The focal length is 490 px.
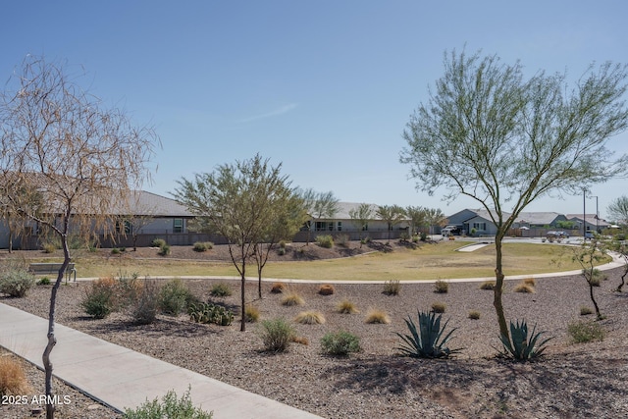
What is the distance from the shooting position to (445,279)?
103 ft

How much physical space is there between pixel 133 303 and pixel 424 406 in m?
9.99

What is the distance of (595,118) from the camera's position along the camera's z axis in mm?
11492

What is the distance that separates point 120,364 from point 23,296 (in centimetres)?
1163

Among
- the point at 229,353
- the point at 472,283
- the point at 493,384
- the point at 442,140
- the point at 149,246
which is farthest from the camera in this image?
the point at 149,246

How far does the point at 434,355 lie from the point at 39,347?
8256 millimetres

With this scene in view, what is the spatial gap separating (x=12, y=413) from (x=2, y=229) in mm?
44183

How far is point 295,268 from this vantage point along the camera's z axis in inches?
1591

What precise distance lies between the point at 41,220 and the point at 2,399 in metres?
2.59

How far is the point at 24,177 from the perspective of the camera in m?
6.02

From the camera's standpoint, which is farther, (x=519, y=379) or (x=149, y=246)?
(x=149, y=246)

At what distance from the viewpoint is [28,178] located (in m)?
6.15

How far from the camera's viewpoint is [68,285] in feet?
73.3

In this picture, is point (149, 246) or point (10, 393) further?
point (149, 246)

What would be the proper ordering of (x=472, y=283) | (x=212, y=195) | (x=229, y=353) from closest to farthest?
(x=229, y=353), (x=212, y=195), (x=472, y=283)

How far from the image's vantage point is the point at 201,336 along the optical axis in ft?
40.7

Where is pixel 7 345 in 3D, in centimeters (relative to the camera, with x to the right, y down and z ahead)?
(-639, 284, 1013)

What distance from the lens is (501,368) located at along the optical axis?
9055 millimetres

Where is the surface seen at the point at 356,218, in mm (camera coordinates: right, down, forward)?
(6649, 1376, 75750)

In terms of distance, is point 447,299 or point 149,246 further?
point 149,246

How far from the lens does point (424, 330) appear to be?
10.5 metres

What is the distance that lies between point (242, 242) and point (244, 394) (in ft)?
30.6

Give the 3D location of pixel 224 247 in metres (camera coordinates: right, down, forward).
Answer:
(-9.61, 4.10, 52.06)
